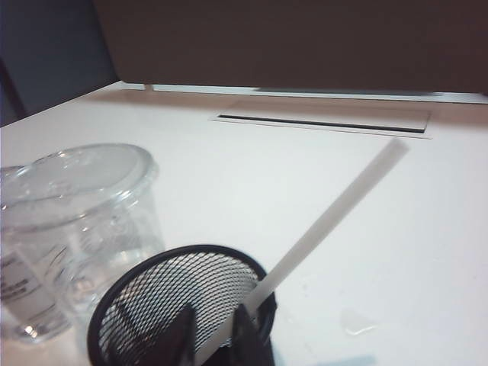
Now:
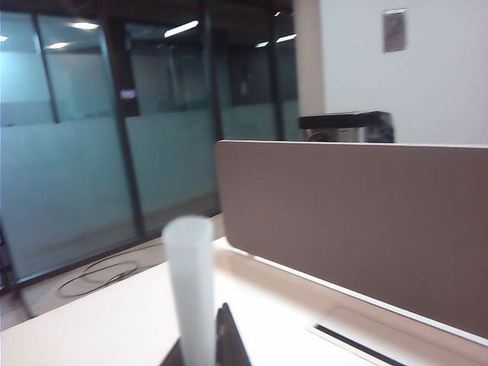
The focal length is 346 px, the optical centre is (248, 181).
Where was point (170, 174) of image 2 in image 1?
[46, 60]
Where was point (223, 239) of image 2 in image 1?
[119, 82]
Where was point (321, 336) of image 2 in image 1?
[224, 121]
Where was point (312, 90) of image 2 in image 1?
out of view
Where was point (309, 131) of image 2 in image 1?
out of view
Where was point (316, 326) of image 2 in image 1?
[219, 116]
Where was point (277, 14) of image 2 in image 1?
out of view
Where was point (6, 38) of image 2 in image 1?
out of view
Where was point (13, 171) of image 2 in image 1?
out of view
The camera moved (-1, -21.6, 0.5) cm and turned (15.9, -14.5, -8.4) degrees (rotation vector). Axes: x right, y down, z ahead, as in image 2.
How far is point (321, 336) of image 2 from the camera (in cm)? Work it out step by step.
In image 1: (224, 121)
Lens distortion: small
Corrected for the turn = (224, 121) rotated by (-15.9, 14.5, 8.4) degrees = (314, 221)
Parallax in y = 221 - 336 = -115 px
Pixels from centre = 221 - 181 = 40 px
Depth = (focal length × move down - pixels from centre × move ahead) / parallax = (346 × (-21.6) - 40 × 0.5) / (-115) = (-7473.6 - 20) / (-115) = -7493.6 / (-115) = 65.2 cm
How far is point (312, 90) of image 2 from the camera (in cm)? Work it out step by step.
In image 1: out of view, so can't triangulate
Estimated depth ≈ 256.5 cm
